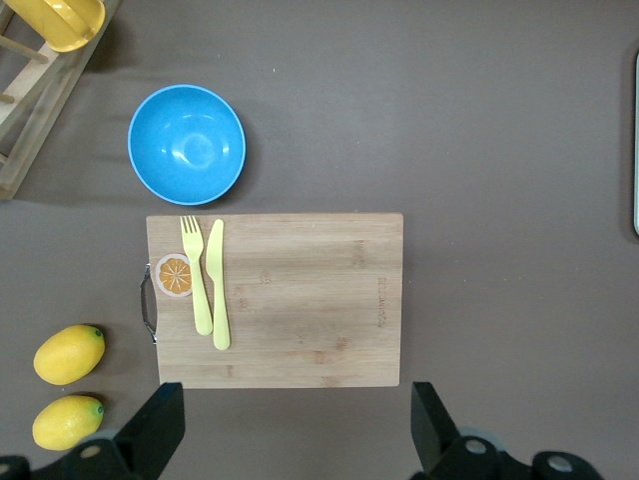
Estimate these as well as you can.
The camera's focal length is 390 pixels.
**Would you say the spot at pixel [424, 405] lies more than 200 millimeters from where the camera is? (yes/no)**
no

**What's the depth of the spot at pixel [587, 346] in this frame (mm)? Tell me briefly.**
535 millimeters from the camera.

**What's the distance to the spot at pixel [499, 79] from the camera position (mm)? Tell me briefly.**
482 millimeters from the camera.

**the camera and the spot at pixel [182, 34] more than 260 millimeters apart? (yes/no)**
yes

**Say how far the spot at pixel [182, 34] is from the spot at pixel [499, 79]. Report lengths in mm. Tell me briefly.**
Best guess: 397 millimeters.

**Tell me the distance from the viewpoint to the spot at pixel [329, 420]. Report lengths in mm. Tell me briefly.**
Estimated at 544 millimeters.

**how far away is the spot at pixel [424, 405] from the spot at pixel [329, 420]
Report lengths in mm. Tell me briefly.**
I get 459 millimeters.

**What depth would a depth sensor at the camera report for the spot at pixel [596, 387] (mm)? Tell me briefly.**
544 millimeters or so.

